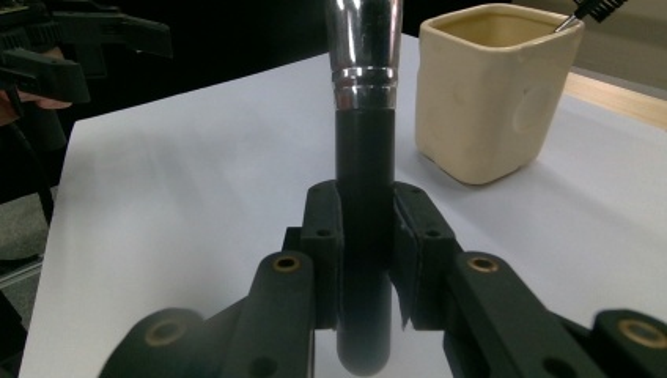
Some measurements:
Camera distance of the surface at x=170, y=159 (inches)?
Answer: 13.6
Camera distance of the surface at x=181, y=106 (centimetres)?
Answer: 43.7
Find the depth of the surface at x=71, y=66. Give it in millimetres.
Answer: 184
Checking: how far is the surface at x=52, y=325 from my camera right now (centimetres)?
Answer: 21.4
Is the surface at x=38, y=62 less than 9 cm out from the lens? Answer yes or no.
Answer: No.
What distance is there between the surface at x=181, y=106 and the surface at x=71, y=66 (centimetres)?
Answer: 26.2
